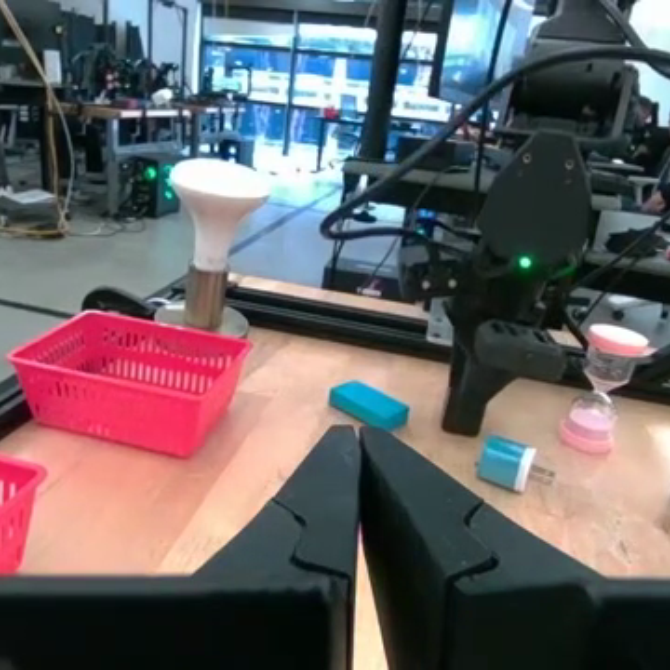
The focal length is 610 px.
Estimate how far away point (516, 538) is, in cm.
6.6
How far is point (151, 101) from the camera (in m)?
4.04
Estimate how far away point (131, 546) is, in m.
0.34
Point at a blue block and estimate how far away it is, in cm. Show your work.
Position in the image: (358, 399)
Edge pixels: (333, 387), (404, 423)
Apparent span = √((404 - 333)² + (423 - 387)²) = 80 px
Physical span ≈ 6.8 cm
Depth = focal length × physical span / apparent span = 610 × 6.8 / 80 = 51.9 cm
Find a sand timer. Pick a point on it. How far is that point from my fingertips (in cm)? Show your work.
Where the fingertips would meet: at (354, 447), depth ≈ 11.0 cm
Sand timer: at (618, 345), depth ≈ 46.3 cm
Forward = object depth - fingertip depth = 46.3 - 11.0 = 35.3 cm
Right of the fingertips ≈ 23.7 cm
Down from the fingertips ≈ -1.6 cm
Distance = √(forward² + right² + down²) = √(35.3² + 23.7² + (-1.6)²) = 42.5 cm
